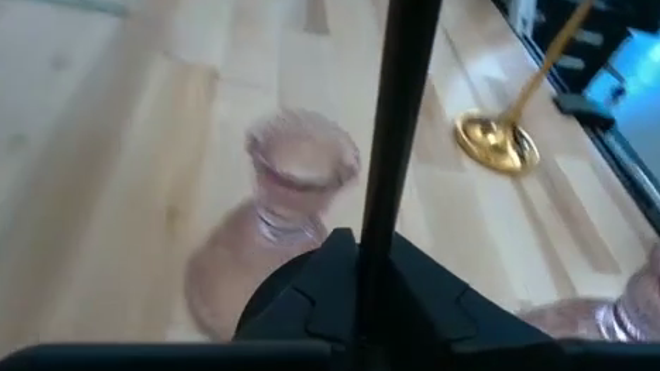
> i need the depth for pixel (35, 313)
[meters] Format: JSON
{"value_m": 0.19}
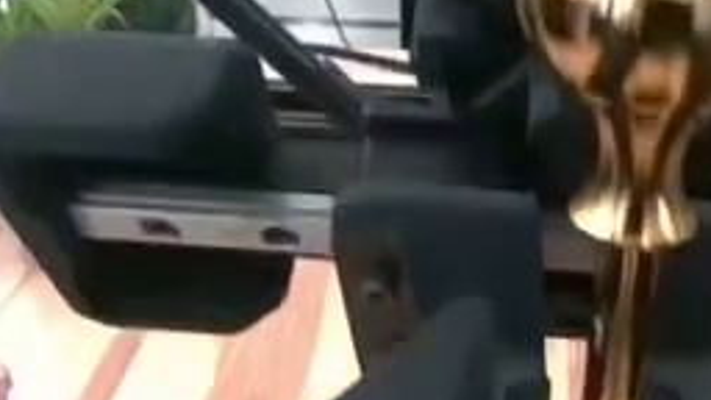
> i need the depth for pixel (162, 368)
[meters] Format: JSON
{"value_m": 0.48}
